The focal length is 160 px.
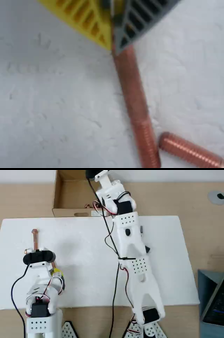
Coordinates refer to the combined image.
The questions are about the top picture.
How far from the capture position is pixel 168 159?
141 mm

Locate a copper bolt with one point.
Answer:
[131,94]
